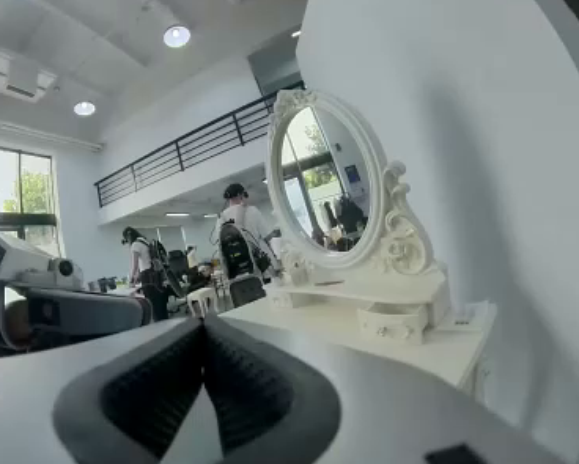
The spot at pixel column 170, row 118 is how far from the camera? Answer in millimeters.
about 4548 millimeters
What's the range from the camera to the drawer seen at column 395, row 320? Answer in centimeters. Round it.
about 56 centimeters
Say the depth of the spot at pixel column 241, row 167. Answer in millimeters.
about 4580 millimeters
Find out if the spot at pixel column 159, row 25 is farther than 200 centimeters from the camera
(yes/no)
yes
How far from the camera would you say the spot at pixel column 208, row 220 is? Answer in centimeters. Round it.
about 622 centimeters
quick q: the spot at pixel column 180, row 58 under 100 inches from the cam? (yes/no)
no
